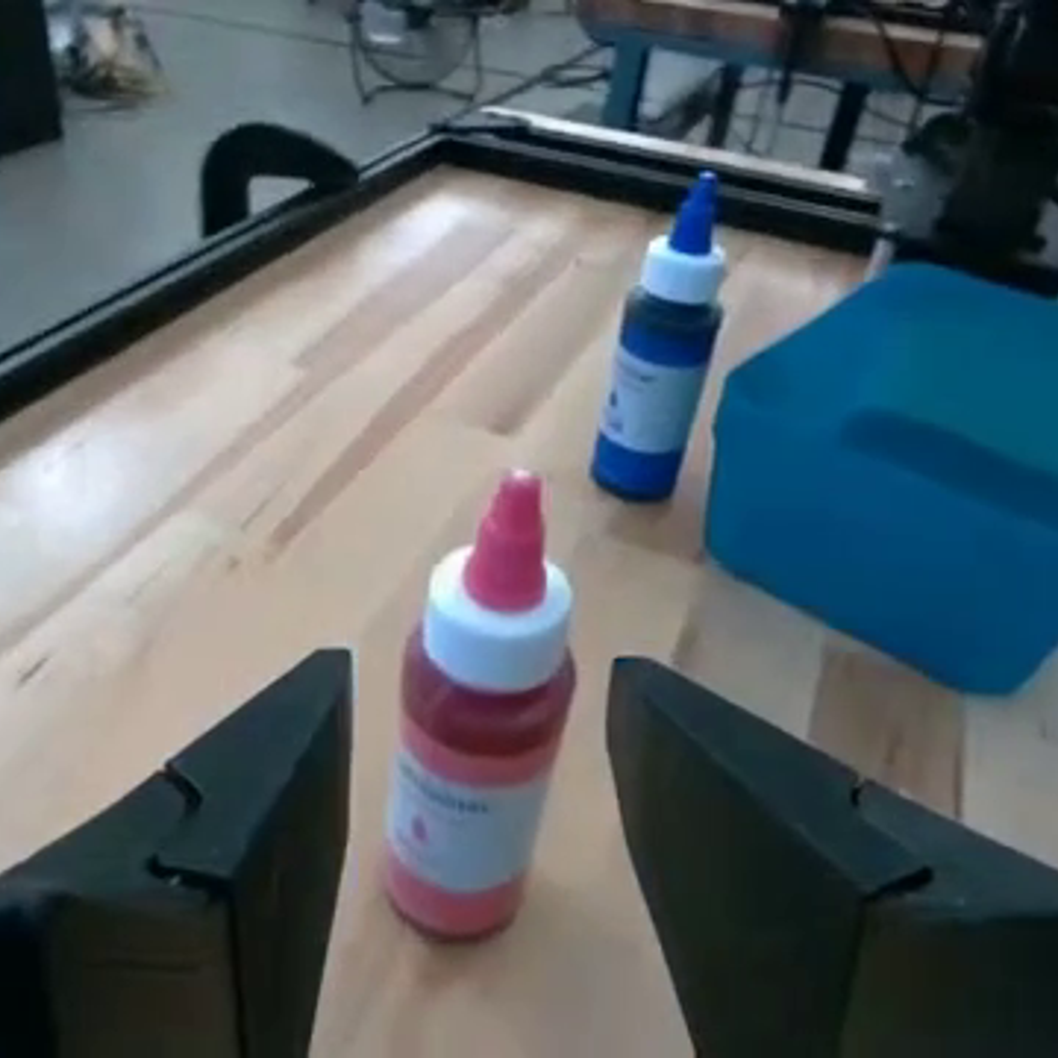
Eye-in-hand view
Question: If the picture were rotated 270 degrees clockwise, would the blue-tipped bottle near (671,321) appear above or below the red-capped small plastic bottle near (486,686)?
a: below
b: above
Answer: b: above

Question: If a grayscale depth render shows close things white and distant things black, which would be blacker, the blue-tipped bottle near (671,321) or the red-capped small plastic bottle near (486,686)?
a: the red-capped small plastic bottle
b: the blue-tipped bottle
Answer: b: the blue-tipped bottle

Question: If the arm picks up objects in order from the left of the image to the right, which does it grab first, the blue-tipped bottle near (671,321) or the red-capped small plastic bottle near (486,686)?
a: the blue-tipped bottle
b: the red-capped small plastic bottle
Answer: b: the red-capped small plastic bottle

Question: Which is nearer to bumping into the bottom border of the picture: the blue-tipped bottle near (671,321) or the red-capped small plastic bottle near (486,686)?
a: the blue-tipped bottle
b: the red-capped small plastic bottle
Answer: b: the red-capped small plastic bottle

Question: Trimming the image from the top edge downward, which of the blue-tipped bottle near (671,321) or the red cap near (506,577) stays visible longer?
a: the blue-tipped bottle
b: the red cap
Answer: b: the red cap

